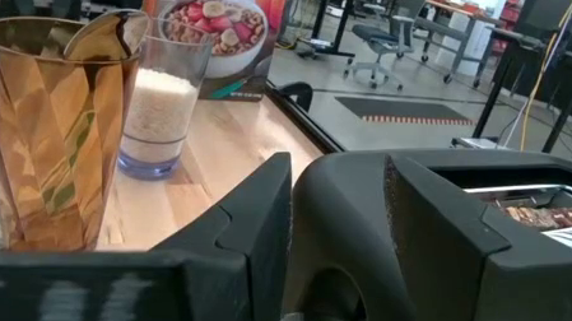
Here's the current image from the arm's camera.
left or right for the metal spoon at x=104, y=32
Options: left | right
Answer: left
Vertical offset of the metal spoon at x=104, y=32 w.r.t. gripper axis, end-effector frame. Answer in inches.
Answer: 0.3 inches up
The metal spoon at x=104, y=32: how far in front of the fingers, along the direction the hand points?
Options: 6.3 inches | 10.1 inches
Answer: 6.3 inches
